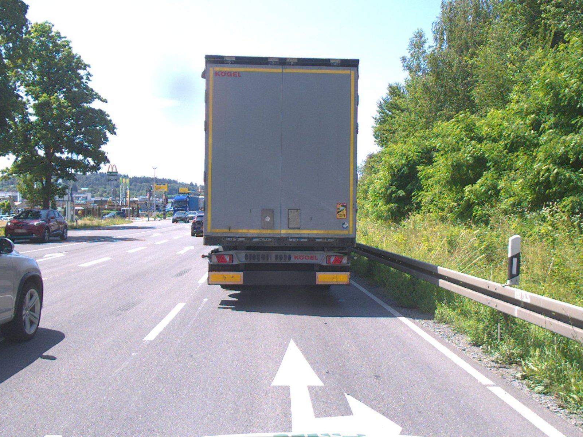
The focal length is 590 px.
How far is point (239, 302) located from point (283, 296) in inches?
52.9

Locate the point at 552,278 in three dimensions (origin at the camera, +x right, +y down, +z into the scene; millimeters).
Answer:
(5161, 1139, 11673)

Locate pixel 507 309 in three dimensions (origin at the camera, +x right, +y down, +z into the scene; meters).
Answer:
(2.48, 1.00, 6.79)

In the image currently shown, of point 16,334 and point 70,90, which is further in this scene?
point 70,90

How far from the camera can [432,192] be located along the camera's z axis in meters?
23.8

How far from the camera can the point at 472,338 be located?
291 inches

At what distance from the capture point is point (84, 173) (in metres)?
61.1

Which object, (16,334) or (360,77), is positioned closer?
(16,334)

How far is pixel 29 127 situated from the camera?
178ft

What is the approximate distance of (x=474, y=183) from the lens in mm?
21518

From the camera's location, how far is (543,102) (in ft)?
51.5

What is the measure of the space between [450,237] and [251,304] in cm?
918

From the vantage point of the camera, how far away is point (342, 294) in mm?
11579

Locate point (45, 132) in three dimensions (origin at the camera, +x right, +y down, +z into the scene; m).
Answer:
(-21.15, -7.05, 50.47)

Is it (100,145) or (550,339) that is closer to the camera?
(550,339)

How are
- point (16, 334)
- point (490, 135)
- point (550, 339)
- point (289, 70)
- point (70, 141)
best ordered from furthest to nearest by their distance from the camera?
point (70, 141) > point (490, 135) > point (289, 70) > point (16, 334) > point (550, 339)

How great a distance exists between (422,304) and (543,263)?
10.8 feet

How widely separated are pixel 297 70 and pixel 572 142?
7349 millimetres

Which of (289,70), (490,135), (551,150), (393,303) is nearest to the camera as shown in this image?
(289,70)

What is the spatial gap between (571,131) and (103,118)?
47.0m

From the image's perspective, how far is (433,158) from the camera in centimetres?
2626

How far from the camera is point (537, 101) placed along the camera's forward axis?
1638 centimetres

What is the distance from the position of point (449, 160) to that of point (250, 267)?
40.3 feet
